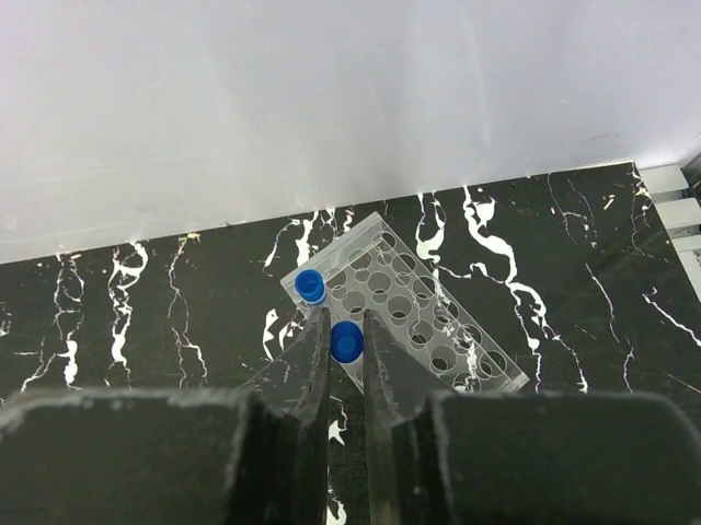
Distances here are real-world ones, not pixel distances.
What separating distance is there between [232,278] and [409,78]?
176 millimetres

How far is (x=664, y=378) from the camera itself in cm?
25.5

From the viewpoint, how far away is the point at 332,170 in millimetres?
273

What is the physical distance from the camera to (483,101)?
0.768ft

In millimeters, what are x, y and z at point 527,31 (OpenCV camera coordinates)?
(79, -108, 195)

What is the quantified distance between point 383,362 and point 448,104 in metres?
0.181

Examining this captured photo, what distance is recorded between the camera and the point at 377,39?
0.617 ft

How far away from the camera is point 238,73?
194mm

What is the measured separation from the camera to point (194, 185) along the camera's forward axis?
0.266m

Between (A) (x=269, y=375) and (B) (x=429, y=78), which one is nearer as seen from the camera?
(A) (x=269, y=375)

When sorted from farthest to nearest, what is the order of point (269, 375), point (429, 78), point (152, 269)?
1. point (152, 269)
2. point (429, 78)
3. point (269, 375)

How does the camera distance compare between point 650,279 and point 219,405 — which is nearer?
point 219,405

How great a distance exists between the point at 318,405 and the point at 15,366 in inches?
12.20

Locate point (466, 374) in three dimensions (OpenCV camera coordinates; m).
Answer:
(0.067, 0.065, 0.259)

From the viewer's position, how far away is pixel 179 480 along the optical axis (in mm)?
30

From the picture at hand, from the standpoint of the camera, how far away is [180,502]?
29mm

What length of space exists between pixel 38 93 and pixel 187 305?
15.1cm

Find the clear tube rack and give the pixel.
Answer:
(427,317)
